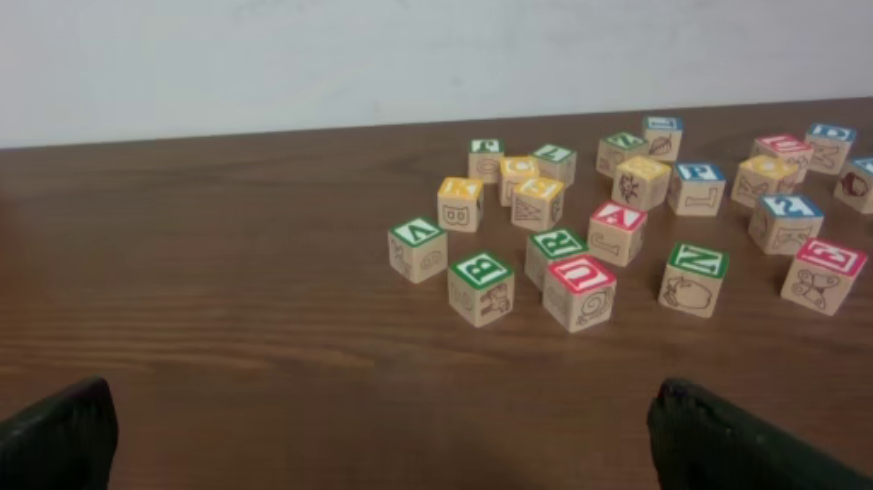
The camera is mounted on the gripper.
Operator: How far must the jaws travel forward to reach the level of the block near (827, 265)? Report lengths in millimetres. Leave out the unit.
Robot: 198
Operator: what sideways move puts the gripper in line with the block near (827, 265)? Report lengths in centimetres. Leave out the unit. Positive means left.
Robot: -25.6
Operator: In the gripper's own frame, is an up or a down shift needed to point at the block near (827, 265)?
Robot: down
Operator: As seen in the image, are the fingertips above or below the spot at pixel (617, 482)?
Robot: above
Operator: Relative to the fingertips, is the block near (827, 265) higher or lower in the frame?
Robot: higher
